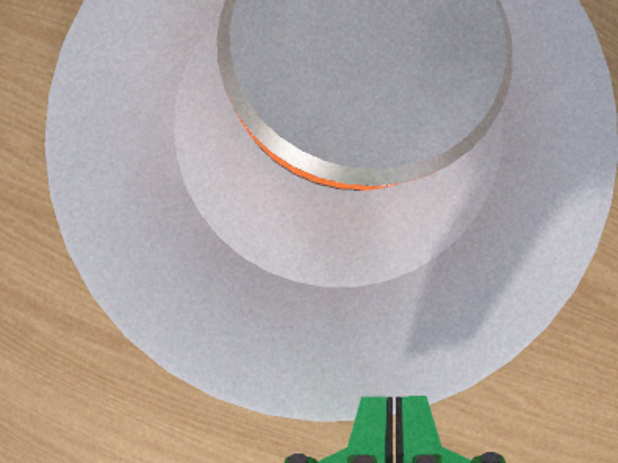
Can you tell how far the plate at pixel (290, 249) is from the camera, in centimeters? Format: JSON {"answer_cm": 15.7}
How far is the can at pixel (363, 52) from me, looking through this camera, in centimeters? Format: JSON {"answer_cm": 12.0}
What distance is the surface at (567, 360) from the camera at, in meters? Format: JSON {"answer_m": 0.166}
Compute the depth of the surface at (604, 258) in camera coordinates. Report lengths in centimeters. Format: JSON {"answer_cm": 16.5}
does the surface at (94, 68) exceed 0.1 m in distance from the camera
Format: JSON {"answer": true}
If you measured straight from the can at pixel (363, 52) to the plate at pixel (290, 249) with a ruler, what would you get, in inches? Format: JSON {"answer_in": 2.7}
